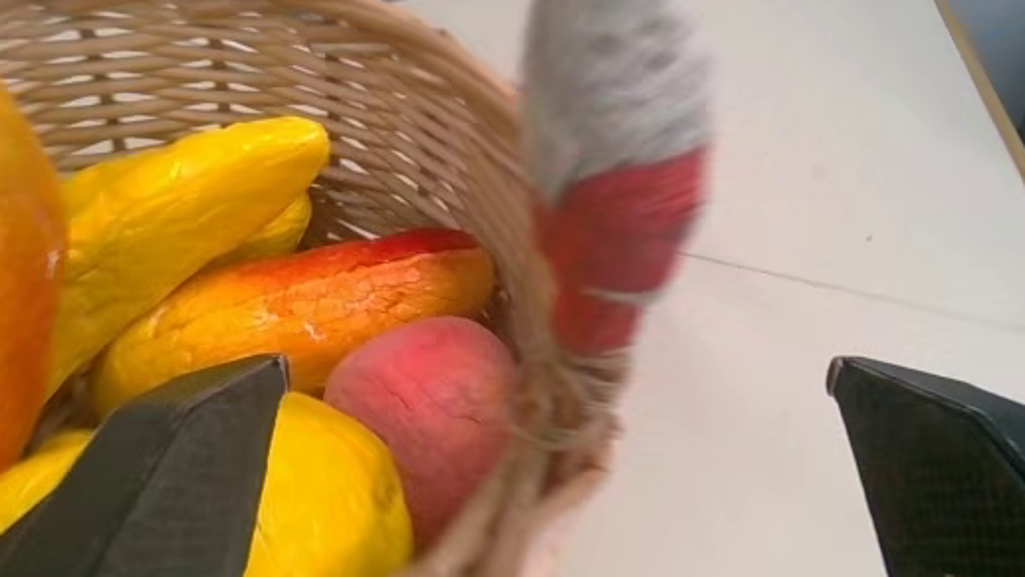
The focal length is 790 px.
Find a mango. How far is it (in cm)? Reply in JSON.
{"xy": [310, 304], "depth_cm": 21.7}
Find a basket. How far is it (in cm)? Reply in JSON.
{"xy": [125, 50], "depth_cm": 23.4}
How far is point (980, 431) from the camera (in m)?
0.072
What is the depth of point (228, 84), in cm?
24.6
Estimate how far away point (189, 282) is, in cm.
21.8
